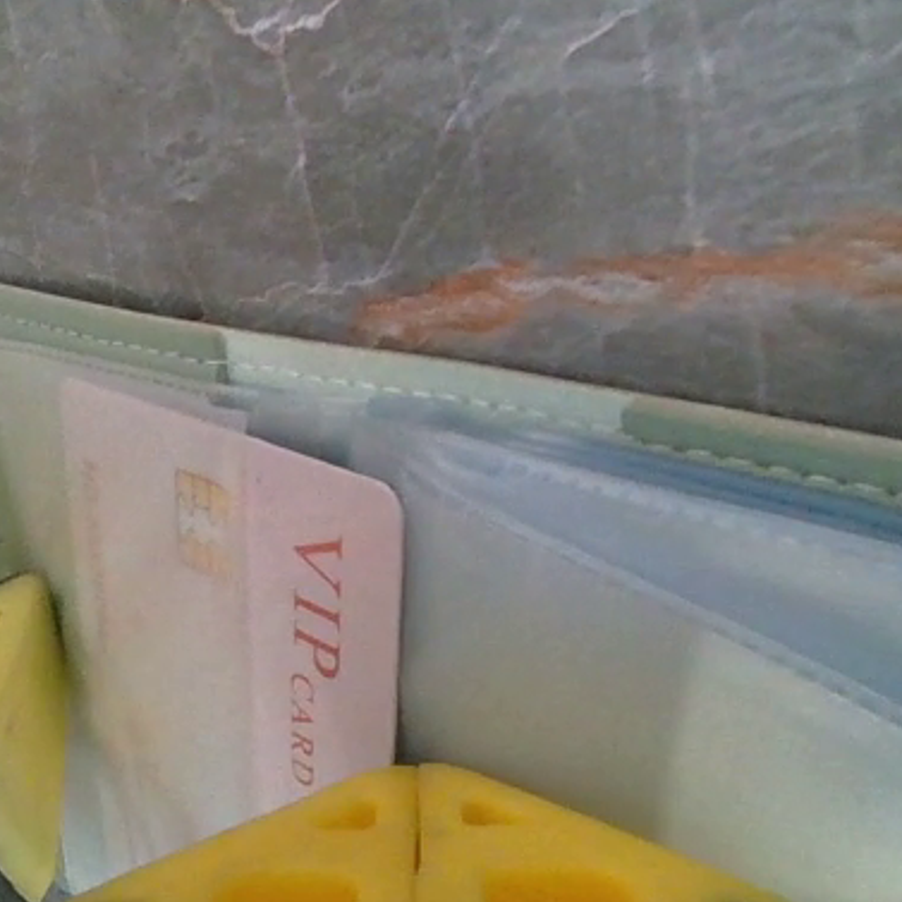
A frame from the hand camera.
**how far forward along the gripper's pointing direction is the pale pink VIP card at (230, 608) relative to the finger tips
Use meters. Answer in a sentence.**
To be level with the pale pink VIP card at (230, 608), the gripper must still advance 0.021m.

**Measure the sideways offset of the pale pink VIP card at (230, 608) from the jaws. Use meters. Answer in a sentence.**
Measured left/right from the fingertips, the pale pink VIP card at (230, 608) sits 0.022m left.

